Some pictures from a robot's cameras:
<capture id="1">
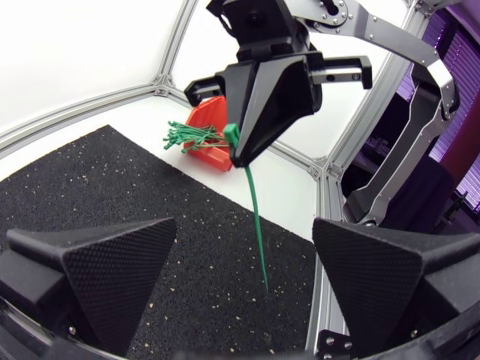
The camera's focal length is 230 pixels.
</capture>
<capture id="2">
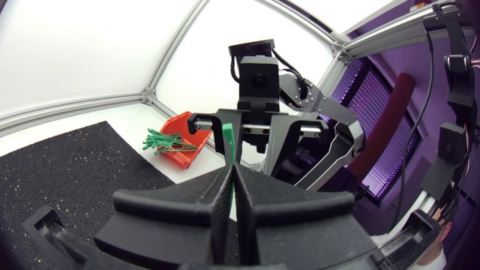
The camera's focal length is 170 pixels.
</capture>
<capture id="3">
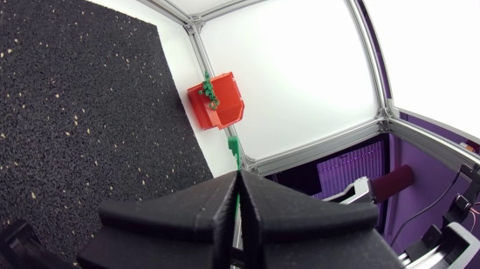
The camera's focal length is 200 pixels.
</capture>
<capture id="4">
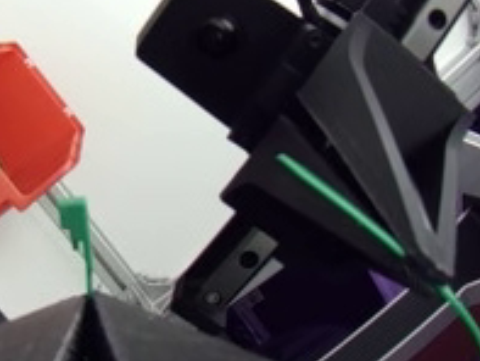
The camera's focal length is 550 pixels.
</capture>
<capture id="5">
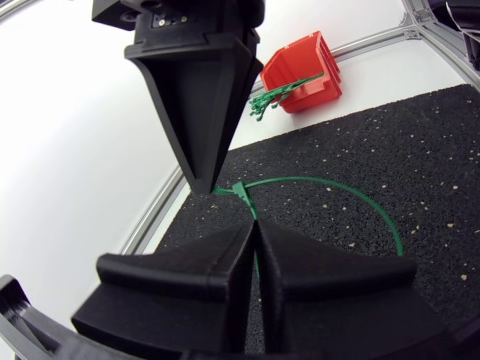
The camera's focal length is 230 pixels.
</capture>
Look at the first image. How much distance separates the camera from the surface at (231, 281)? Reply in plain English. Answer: The z-distance from the camera to the surface at (231, 281) is 13.2 in.
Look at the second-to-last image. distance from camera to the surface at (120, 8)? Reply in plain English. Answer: The surface at (120, 8) appears at a camera distance of 29.7 in.
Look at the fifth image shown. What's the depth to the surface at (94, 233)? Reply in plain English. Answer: The surface at (94, 233) appears at a camera distance of 17.3 in.
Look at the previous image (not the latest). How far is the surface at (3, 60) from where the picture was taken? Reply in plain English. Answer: The camera is separated from the surface at (3, 60) by 23.9 in.
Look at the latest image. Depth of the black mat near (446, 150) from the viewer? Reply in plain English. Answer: Relative to the camera, the black mat near (446, 150) sits at a depth of 7.0 in.
